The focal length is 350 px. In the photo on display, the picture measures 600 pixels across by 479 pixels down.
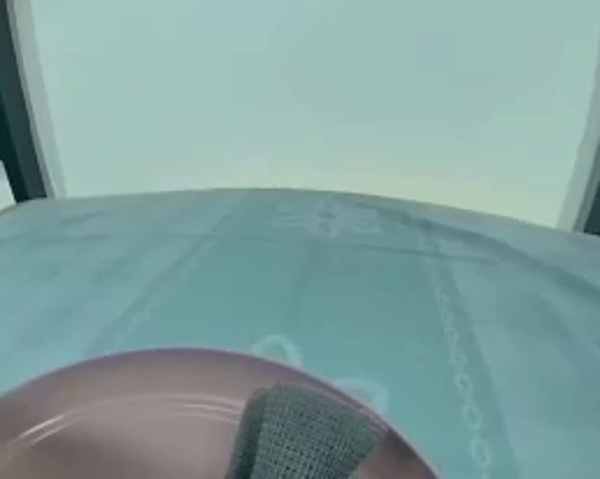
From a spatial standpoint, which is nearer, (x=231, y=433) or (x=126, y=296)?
(x=231, y=433)

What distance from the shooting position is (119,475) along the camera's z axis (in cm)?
12.7

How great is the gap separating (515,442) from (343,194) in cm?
51.4

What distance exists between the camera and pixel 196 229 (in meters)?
0.465

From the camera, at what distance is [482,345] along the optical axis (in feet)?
0.803

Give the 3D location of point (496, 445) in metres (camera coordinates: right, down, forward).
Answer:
(0.113, 0.104, 0.158)

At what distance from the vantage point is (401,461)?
0.122m

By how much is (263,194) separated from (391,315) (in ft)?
1.331

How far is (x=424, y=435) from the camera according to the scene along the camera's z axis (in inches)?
6.47

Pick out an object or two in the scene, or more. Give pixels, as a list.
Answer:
- grey mesh cloth (291, 449)

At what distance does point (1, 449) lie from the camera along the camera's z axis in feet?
0.394

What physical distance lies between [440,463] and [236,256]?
0.287 m

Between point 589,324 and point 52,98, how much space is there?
1369 mm

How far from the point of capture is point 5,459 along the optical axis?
0.389 feet

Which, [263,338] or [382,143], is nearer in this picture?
[263,338]

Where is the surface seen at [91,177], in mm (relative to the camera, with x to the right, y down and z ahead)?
(-665, -236, 1082)

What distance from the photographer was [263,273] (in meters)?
0.342

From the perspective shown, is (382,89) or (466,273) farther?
(382,89)
